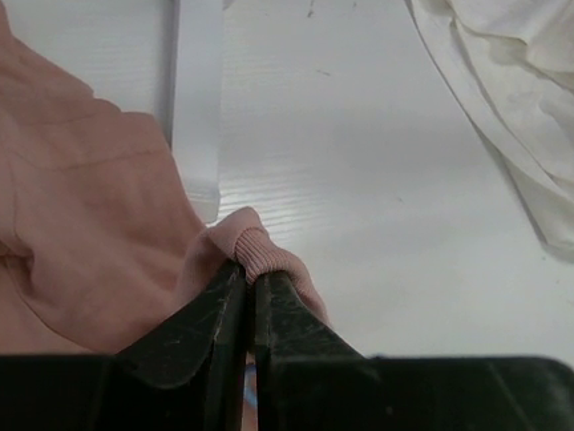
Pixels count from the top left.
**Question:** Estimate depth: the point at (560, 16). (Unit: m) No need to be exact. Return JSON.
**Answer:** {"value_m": 0.48}

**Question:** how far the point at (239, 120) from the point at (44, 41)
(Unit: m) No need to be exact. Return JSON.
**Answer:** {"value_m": 0.13}

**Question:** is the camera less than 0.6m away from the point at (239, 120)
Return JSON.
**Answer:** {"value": true}

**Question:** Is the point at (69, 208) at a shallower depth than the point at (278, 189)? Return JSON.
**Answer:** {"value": true}

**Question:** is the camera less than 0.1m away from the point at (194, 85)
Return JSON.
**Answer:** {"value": false}

